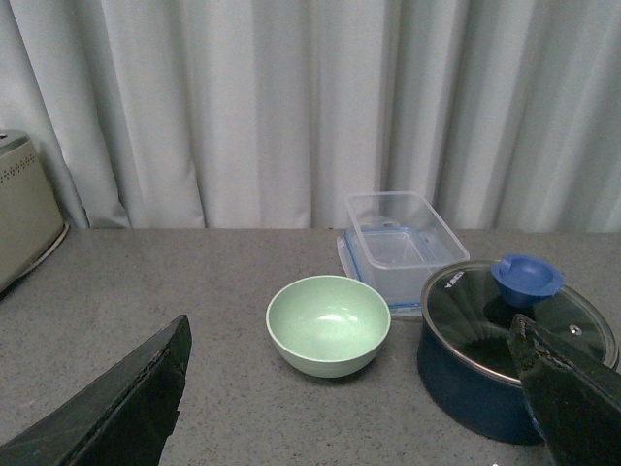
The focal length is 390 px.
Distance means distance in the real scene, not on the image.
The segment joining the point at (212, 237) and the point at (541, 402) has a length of 0.627 metres.
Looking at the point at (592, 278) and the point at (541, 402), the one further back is the point at (592, 278).
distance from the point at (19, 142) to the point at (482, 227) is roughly 0.772 metres
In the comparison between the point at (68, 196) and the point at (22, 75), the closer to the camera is the point at (22, 75).
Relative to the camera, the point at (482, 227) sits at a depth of 0.714 metres.
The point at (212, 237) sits 0.672 metres from the camera.
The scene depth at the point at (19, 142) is 0.564 metres.
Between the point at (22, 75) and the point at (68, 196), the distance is 0.196 metres.
